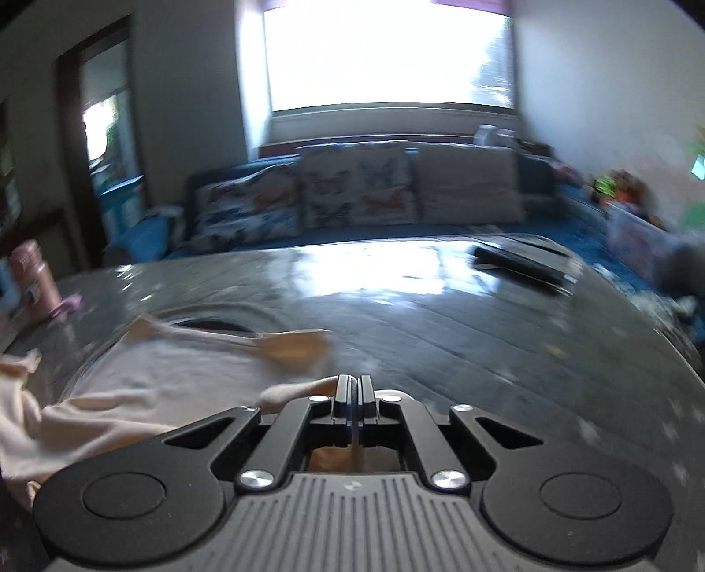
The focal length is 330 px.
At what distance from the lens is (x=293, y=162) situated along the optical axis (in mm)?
1710

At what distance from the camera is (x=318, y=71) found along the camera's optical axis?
6.961ft

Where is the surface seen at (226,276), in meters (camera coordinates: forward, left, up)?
(0.514, 0.208, 0.049)

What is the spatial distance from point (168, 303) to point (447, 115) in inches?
97.75

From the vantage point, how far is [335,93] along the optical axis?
2.219 metres

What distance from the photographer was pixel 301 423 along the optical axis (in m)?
0.086

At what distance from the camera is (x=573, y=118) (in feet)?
4.950

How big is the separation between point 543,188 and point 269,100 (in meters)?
2.120

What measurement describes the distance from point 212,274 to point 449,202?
146.9cm

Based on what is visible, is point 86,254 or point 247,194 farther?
point 86,254

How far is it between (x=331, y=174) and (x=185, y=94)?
113.7cm

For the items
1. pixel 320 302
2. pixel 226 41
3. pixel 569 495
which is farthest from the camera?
pixel 226 41

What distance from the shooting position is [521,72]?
1.918m

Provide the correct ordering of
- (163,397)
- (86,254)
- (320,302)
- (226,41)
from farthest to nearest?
(86,254) > (226,41) > (320,302) > (163,397)

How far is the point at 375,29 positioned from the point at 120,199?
290.4 centimetres

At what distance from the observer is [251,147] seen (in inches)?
72.07

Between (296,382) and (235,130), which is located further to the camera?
(235,130)

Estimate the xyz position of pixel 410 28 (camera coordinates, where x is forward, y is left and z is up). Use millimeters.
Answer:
(1901, -469, 2222)

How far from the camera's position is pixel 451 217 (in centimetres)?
167.7

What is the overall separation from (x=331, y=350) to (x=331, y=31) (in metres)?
2.747

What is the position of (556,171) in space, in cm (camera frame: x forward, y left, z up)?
(162.6, -126.4, 83.0)

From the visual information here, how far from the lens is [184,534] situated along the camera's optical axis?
3.7 centimetres

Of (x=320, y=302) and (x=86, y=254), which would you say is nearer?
(x=320, y=302)
